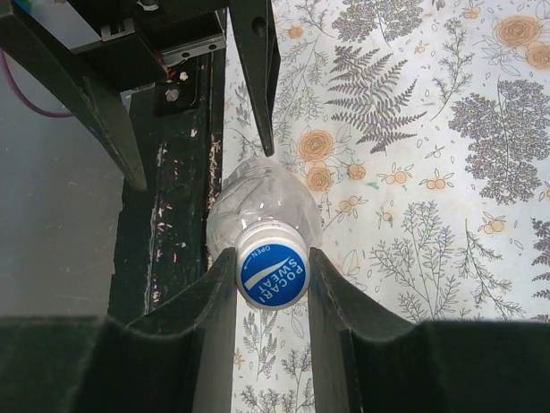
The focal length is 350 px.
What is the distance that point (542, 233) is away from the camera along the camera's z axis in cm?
28.9

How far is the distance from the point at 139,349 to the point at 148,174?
45.4 centimetres

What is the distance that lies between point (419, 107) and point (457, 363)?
0.377 m

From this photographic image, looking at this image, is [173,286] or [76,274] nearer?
[173,286]

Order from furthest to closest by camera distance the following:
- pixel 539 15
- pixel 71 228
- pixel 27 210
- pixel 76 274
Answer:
pixel 27 210 → pixel 71 228 → pixel 76 274 → pixel 539 15

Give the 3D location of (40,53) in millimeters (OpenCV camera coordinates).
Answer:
(-123, -80, 185)

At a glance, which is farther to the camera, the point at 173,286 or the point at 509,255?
the point at 173,286

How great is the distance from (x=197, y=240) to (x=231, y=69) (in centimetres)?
23.5

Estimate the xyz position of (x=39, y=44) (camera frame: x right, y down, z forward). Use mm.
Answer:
(-120, -83, 181)

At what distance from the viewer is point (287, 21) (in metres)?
0.471

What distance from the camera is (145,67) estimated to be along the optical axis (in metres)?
0.240

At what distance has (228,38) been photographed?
1.630 ft

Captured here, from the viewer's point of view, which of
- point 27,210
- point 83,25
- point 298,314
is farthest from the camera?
point 83,25

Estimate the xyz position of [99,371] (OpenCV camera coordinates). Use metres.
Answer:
(-0.016, 0.015, 0.032)

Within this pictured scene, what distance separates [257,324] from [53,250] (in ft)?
1.613

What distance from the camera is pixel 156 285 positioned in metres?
0.397

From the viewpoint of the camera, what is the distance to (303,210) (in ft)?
0.606

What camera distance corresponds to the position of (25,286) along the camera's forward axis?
1.514 ft

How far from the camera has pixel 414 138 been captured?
13.99 inches

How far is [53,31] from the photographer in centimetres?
65.1

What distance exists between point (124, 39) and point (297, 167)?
21.8cm

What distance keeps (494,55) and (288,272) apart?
0.375 metres

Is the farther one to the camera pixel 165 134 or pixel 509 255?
pixel 165 134
